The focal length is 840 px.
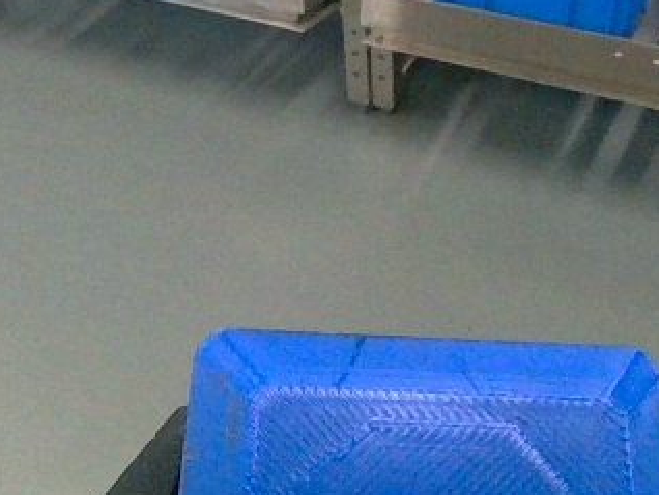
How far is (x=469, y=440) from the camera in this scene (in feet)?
0.229

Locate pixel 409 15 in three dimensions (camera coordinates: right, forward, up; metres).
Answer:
(0.140, 1.455, 0.408)

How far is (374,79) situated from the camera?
1774 millimetres

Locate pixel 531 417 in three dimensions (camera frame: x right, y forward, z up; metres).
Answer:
(0.017, 0.070, -0.014)

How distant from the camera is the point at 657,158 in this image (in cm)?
167.9

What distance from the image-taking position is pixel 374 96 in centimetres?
180.8

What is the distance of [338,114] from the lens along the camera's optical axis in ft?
6.104

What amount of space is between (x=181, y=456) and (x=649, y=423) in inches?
1.72

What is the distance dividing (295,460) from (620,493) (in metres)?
0.027

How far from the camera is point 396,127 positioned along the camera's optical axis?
181.3 centimetres

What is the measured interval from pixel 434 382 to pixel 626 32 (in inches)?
54.39

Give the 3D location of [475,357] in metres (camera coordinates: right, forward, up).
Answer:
(0.013, 0.073, -0.010)

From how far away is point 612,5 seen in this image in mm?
1285

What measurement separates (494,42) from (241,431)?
4.636 ft

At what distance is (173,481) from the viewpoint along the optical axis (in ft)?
0.257

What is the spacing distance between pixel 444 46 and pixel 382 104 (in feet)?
1.260

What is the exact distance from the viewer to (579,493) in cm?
6.9
